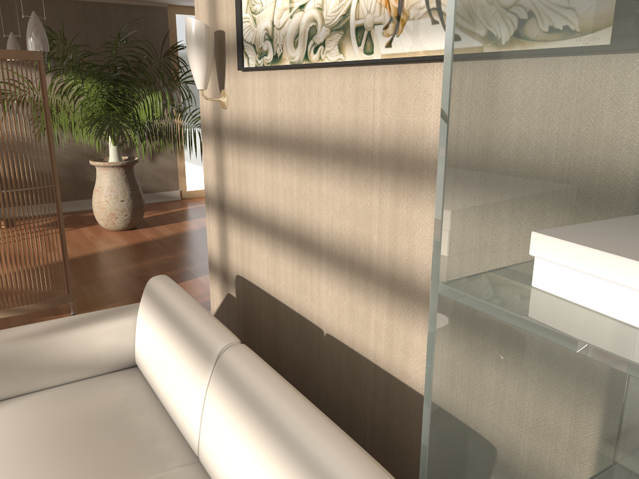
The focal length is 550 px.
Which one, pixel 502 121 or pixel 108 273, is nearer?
pixel 502 121

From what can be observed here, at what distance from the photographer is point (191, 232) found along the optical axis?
5665mm

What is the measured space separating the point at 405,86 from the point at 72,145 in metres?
6.02

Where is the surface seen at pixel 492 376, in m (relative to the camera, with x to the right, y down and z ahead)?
(0.17, 0.13, 0.55)

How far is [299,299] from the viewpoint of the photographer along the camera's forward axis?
2.02 metres

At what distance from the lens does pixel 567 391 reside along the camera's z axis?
24.8 inches

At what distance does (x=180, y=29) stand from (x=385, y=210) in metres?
6.21

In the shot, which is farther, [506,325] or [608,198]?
[608,198]

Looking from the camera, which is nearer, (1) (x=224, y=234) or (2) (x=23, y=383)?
(2) (x=23, y=383)

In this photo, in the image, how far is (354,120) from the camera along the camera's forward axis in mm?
1584

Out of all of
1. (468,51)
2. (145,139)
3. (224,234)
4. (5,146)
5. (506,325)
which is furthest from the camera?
(5,146)

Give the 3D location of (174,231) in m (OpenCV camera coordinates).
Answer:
(-1.50, -0.09, 5.74)

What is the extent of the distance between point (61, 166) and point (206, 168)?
15.1 ft

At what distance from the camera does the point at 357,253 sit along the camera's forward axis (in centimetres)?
167

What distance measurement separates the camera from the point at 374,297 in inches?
64.0

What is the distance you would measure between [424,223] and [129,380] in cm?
130

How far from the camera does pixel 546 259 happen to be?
1.45 ft

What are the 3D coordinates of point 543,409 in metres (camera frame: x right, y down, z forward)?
(0.25, 0.19, 0.61)

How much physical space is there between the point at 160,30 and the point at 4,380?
18.8ft

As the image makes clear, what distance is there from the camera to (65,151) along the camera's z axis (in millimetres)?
6465

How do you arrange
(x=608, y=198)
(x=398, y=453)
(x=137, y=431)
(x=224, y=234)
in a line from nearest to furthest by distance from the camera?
(x=608, y=198), (x=398, y=453), (x=137, y=431), (x=224, y=234)

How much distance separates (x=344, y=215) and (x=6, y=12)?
19.2ft

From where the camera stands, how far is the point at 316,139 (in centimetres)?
177
